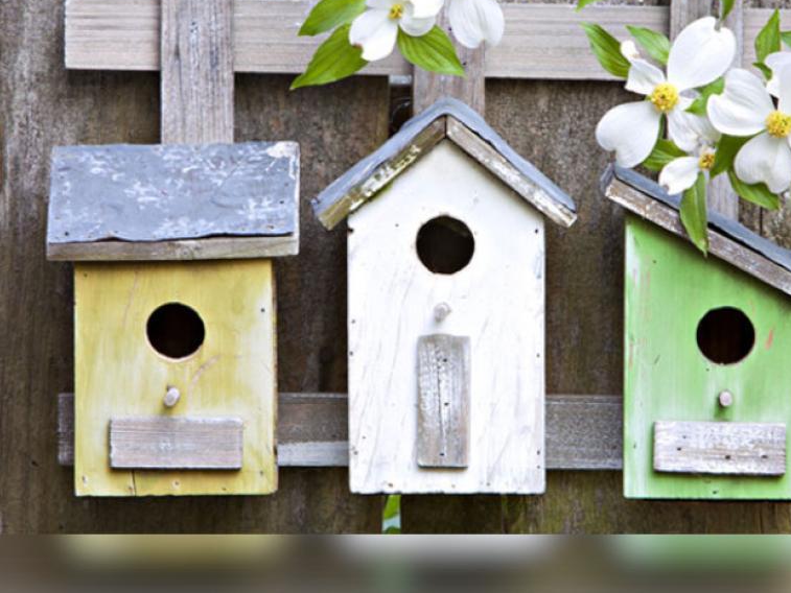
Seen from the camera, the horizontal wooden slat at pixel <329, 429> lies at a depth of 1179mm.
The camera is separated from the green birdhouse at pixel <720, 356> by 1188mm.
The green birdhouse at pixel <720, 356> and the weathered wooden roof at pixel <424, 142> are 243mm apart.
The Euclidean distance from the spot at <371, 123> to the white birdhouse at pixel <445, 309> measures 164mm.
The depth at the weathered wooden roof at pixel <424, 142> is 1102mm.
The z-distance from the camera to the white birdhouse at pixel <445, 309> is 1105mm.
